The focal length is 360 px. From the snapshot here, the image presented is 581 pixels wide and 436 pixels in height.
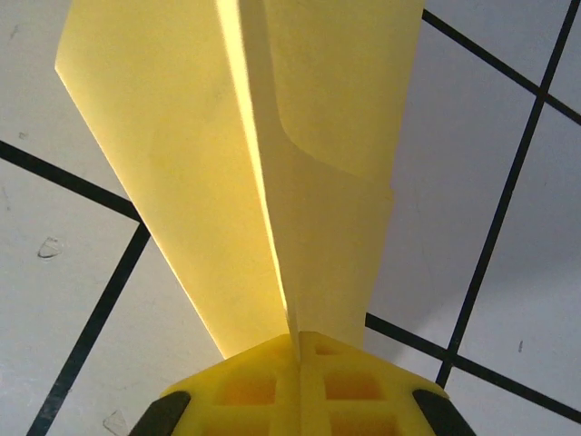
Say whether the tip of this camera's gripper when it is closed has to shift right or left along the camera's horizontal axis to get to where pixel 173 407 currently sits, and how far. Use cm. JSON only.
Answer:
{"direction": "left", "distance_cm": 2.2}

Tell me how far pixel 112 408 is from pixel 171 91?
84 mm

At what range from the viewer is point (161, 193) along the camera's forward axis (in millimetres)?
95

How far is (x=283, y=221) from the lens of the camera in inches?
4.04

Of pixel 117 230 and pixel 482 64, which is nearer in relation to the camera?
pixel 117 230

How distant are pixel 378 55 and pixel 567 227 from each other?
9.2cm

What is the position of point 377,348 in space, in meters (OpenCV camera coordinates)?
(0.026, 0.038, 0.108)

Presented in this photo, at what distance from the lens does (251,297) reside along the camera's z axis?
9.9cm

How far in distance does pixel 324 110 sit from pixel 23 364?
0.10m

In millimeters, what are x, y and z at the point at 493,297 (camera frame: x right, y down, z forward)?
(68, 25, 119)

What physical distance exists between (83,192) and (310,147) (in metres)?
0.06

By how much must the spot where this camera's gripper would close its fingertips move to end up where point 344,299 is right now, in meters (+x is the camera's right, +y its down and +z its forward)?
(0.014, -0.012, 0.013)

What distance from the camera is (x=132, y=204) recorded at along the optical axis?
0.09 meters

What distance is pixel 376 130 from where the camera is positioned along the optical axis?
0.366 feet

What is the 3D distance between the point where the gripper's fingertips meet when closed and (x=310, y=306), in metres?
0.01

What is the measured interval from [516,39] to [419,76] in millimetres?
45

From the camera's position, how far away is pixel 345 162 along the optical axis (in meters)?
0.11

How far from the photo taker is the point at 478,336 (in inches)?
4.58

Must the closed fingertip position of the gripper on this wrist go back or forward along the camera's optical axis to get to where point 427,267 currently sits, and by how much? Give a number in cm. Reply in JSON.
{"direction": "forward", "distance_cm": 2.1}

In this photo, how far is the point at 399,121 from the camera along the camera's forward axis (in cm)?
11.5

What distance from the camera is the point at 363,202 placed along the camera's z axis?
4.28 inches

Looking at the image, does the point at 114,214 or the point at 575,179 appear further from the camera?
the point at 575,179

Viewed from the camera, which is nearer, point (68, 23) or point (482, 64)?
point (68, 23)

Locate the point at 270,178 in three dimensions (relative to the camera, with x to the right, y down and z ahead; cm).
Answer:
(-0.6, -1.2, 10.2)
